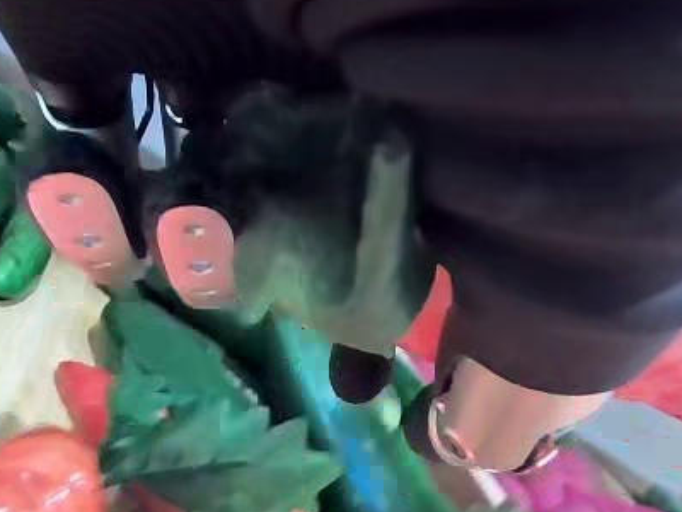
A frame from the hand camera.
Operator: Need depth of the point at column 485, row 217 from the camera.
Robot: roughly 6.7 cm
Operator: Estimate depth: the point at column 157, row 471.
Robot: roughly 15.3 cm
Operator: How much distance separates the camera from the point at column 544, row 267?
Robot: roughly 6.6 cm
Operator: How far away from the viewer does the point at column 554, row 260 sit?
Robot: roughly 6.6 cm
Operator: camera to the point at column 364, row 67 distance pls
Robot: roughly 6.6 cm
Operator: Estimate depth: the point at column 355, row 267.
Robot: roughly 8.7 cm
